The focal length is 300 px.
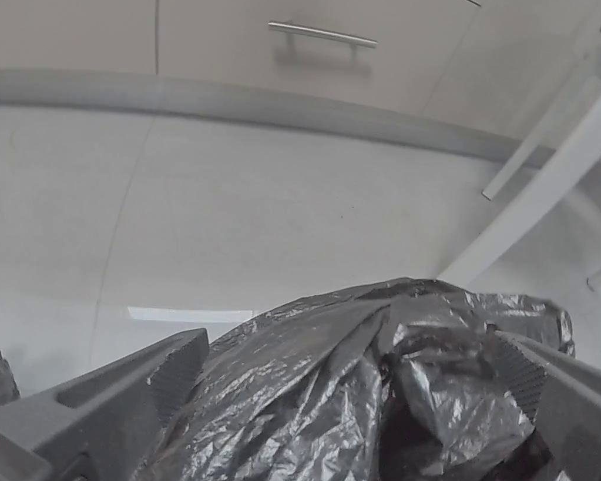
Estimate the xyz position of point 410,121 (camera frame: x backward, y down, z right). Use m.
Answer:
(-0.563, -0.242, 0.224)

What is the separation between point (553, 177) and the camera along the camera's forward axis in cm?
19.1

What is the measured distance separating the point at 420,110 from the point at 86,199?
1.858ft

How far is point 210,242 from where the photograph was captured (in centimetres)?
40.1

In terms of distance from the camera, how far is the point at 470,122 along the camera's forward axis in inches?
20.38

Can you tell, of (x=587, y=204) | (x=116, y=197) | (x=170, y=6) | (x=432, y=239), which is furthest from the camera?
(x=587, y=204)

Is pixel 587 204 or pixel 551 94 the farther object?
pixel 587 204

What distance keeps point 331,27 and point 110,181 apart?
15.38 inches

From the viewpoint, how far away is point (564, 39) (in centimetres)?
34.7

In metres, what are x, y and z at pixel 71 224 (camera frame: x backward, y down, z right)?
(-0.364, -0.010, -0.308)

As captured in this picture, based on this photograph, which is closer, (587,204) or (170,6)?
(170,6)

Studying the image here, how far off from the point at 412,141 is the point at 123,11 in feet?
1.95

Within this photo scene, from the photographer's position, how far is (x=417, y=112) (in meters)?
0.49

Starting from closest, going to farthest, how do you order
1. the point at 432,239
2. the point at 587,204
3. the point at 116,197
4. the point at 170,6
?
the point at 170,6, the point at 116,197, the point at 432,239, the point at 587,204

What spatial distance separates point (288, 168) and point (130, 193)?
251mm

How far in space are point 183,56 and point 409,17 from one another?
13.15 inches

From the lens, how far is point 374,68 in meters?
0.41

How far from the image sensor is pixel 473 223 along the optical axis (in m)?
0.53

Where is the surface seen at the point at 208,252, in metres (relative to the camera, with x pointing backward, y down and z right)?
(-0.393, 0.017, -0.119)

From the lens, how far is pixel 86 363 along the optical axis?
28.8 centimetres

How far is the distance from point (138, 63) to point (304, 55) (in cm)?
24.7

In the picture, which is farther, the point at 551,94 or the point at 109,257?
the point at 551,94

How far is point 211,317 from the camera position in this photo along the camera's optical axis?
0.35m
